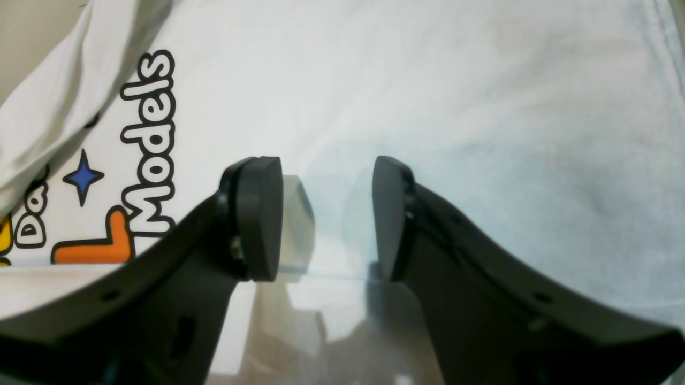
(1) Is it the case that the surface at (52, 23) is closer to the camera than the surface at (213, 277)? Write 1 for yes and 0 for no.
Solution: 0
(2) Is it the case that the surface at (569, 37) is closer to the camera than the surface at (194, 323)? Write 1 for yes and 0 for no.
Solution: 0
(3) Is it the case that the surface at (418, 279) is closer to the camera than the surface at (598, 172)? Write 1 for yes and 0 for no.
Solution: 1
